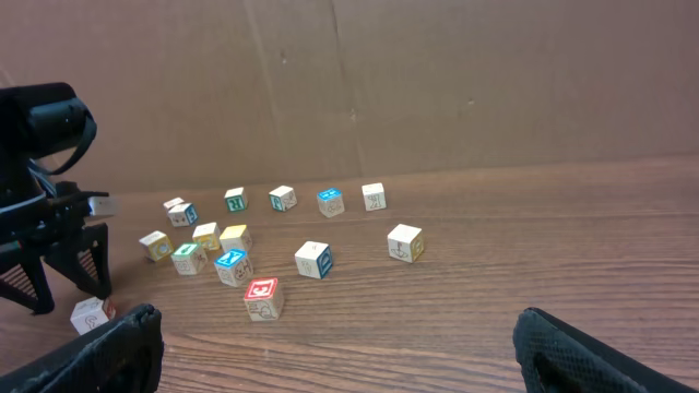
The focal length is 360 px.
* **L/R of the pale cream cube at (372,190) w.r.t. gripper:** Right
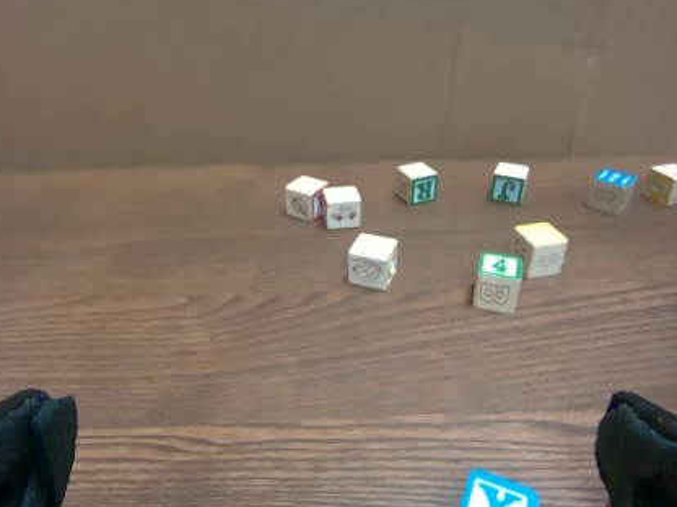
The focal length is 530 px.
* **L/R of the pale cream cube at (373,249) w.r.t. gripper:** Right
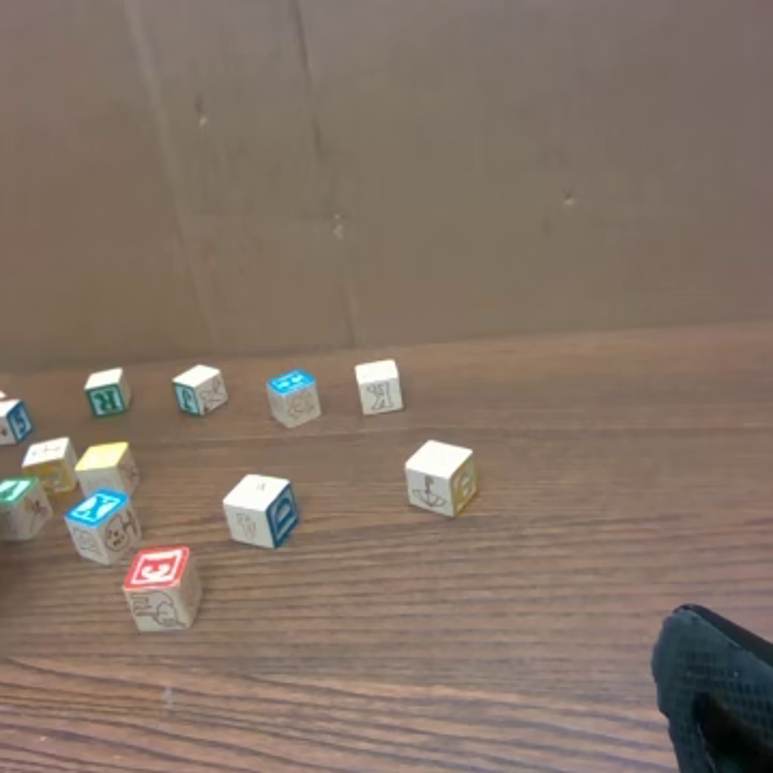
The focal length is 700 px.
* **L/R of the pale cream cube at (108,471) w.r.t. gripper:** Left
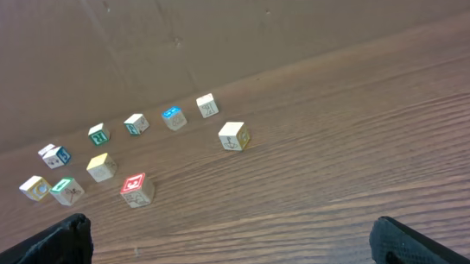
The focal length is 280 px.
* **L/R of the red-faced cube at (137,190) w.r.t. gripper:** Left
